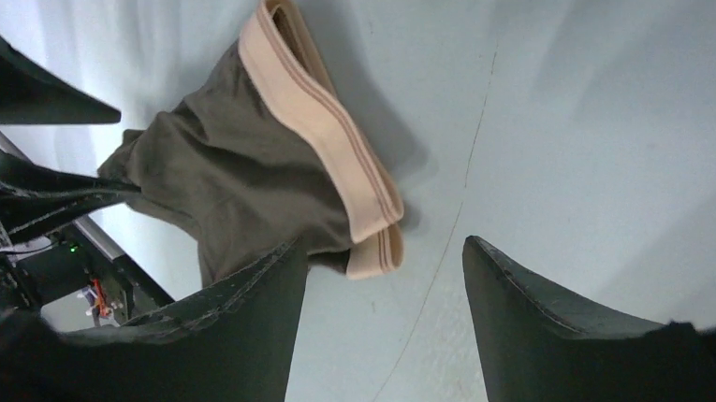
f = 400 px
Operator: Where does the fabric at 255,168 sit laterally compared with the fingertips? Answer in centimetres. Answer in a sentence.
Robot: It comes to 8.6 centimeters left.
Operator: After a 20 centimeters push forward along its pointing axis, is the end effector still shy of the fabric at 255,168? Answer yes or no.
Robot: no
